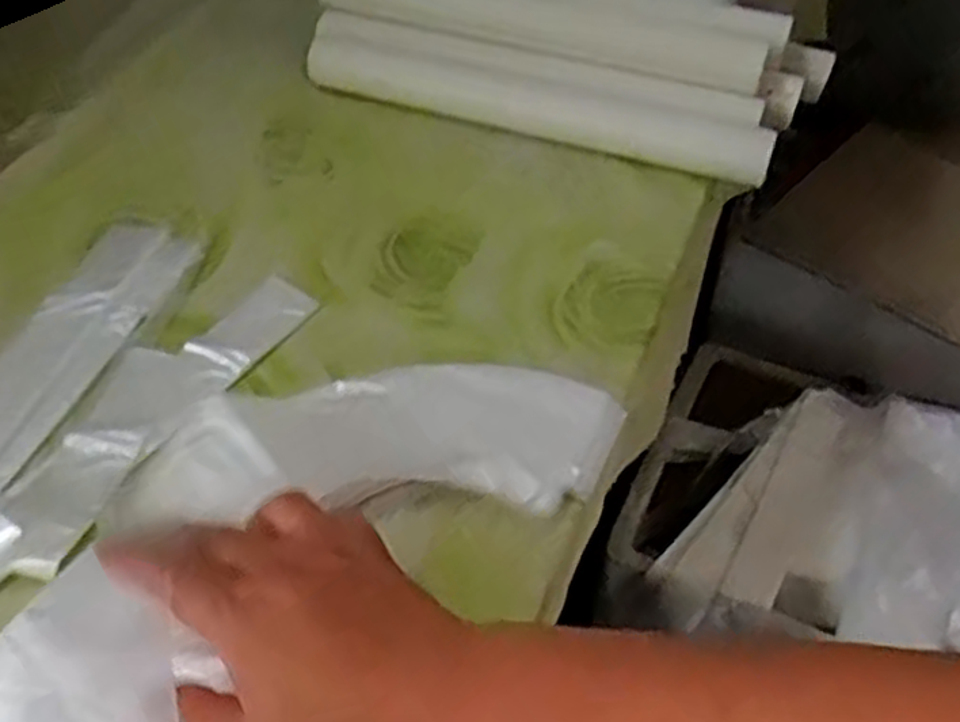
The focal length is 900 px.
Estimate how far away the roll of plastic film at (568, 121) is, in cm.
67.7
